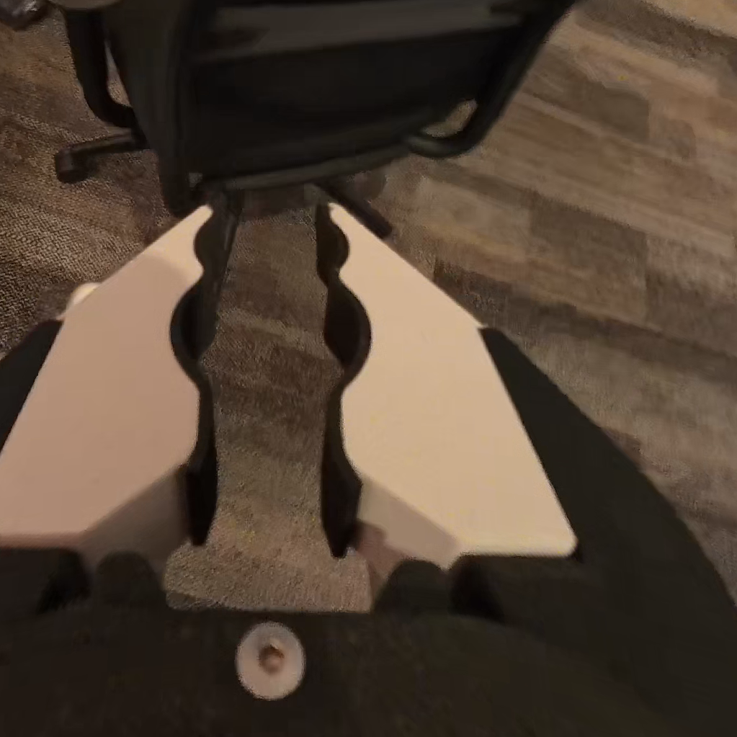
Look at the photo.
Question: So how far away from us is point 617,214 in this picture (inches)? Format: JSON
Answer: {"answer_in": 58.3}

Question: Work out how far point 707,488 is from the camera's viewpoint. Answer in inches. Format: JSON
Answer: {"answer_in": 55.7}

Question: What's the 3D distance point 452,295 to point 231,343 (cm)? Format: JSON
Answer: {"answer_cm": 49.1}

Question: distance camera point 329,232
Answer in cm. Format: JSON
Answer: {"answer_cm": 11.9}

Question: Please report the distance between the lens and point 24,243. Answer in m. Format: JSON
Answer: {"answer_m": 0.998}

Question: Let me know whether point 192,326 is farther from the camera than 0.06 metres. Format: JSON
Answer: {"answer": true}

